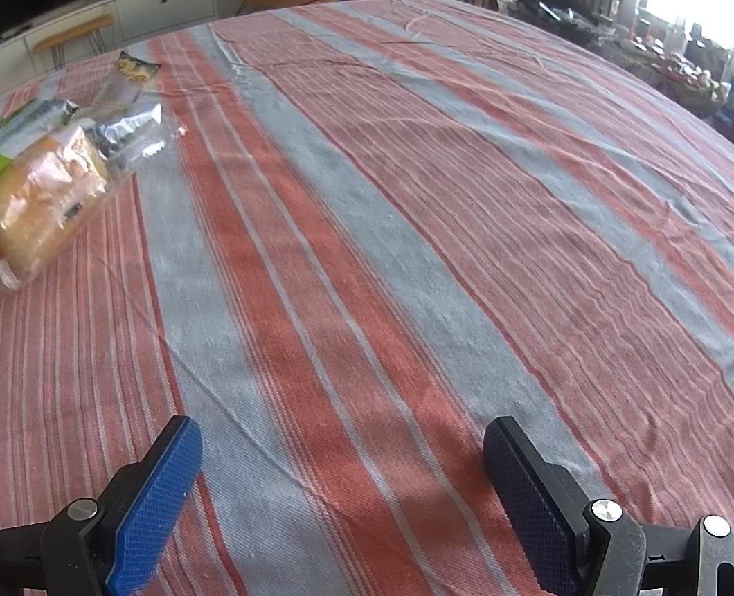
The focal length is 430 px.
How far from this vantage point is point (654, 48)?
1.704ft

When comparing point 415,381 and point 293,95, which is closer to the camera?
point 415,381

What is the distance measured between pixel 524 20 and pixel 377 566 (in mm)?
850

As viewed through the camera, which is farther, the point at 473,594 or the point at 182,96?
the point at 182,96

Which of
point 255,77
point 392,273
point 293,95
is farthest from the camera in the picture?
point 255,77

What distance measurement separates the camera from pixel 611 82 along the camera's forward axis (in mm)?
355

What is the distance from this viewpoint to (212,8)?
209.7 centimetres

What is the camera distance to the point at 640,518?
0.10 m

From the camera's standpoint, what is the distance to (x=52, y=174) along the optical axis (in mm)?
143

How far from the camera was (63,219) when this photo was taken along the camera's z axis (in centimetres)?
15.0

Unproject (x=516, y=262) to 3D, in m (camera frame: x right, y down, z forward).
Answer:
(0.063, -0.015, 0.171)

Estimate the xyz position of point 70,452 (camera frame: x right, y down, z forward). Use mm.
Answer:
(-97, 51, 109)

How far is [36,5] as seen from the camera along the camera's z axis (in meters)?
1.54

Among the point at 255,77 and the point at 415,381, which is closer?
the point at 415,381

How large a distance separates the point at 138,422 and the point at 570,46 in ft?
1.92

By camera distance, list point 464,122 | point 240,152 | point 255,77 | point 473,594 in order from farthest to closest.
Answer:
point 255,77 > point 464,122 > point 240,152 > point 473,594

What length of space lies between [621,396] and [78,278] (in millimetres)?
225

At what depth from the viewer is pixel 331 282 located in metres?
0.16

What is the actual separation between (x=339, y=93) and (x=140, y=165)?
142 millimetres

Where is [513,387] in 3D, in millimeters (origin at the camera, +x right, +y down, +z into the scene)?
(48, 29, 133)

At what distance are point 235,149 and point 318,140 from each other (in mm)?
47

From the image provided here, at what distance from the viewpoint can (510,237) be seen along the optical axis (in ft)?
0.59

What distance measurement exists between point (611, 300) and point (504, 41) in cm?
38.4
